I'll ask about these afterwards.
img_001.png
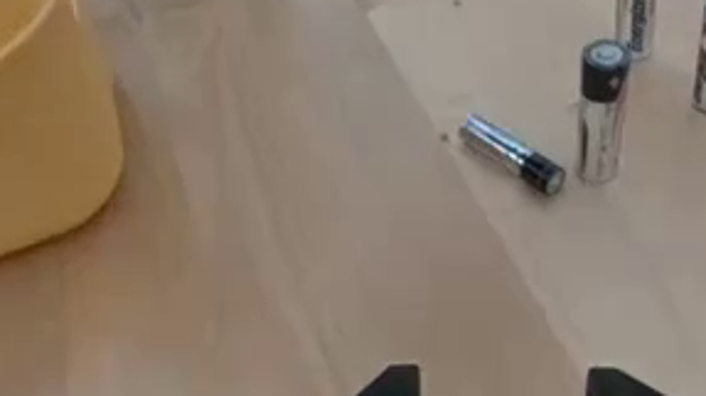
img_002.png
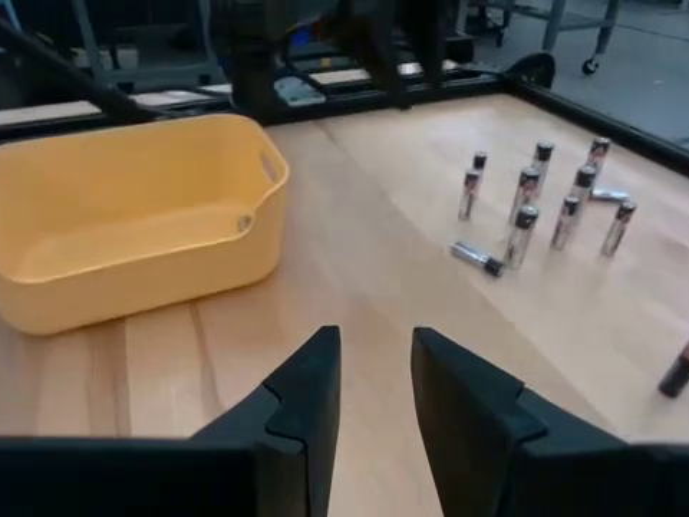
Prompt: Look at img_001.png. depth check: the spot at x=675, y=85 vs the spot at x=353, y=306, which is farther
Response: As for the spot at x=675, y=85 and the spot at x=353, y=306, the farther away is the spot at x=675, y=85.

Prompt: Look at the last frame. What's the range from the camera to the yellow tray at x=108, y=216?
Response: The yellow tray at x=108, y=216 sits 38.1 cm from the camera.

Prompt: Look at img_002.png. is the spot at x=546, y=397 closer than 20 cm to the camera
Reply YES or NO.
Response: NO

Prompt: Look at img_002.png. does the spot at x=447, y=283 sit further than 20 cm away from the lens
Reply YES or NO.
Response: YES

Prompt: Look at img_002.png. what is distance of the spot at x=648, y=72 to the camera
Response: The spot at x=648, y=72 sits 354.3 cm from the camera.

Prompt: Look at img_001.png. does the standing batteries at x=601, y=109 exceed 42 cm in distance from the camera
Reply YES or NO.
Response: NO

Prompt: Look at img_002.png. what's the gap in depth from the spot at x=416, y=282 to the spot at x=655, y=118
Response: Subtracting the depth of the spot at x=416, y=282 from that of the spot at x=655, y=118 gives 247.5 cm.

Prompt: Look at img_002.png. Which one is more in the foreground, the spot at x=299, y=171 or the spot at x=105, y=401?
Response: Between the spot at x=299, y=171 and the spot at x=105, y=401, the lens is nearest to the spot at x=105, y=401.

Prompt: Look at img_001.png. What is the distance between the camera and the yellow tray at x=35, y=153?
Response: In camera coordinates, the yellow tray at x=35, y=153 has a depth of 26.0 cm.

